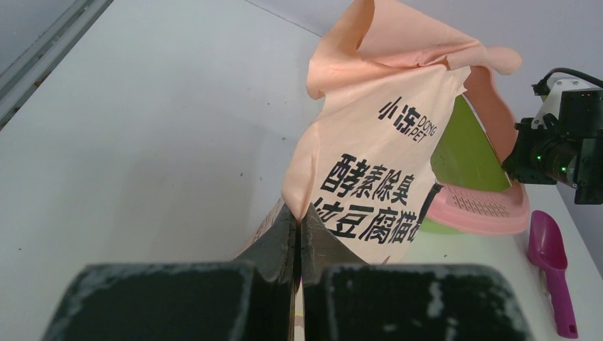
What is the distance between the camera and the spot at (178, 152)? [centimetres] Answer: 39.6 cm
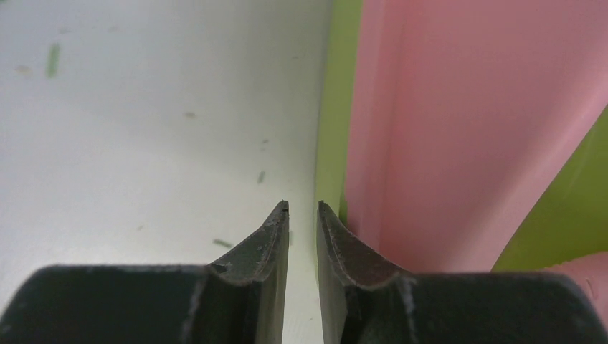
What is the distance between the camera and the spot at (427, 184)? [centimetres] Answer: 21.3 cm
